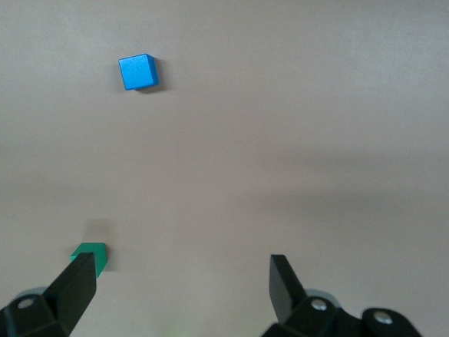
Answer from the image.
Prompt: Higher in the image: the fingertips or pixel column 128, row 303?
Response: The fingertips are higher in the image.

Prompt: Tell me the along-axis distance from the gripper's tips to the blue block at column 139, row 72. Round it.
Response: Something like 33 cm.

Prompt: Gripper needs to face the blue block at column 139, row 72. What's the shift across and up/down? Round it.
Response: Needs 9 cm left and 15 cm up to point at the blue block at column 139, row 72.

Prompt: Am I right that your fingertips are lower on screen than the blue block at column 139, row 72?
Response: Yes.

